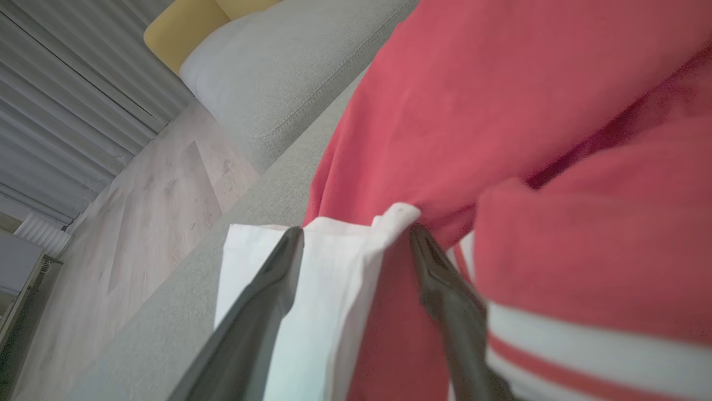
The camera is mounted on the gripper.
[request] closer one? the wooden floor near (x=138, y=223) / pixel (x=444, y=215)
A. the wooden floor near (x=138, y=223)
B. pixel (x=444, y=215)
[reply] B
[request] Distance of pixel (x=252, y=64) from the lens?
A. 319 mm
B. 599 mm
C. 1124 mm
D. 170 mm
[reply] B
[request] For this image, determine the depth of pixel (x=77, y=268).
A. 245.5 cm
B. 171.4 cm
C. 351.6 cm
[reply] B
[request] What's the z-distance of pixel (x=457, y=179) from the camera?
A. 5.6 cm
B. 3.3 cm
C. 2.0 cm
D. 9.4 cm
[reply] D
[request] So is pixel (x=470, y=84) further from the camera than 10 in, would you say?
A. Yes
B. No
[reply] B
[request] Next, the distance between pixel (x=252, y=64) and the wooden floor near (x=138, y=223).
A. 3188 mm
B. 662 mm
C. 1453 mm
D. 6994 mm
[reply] C
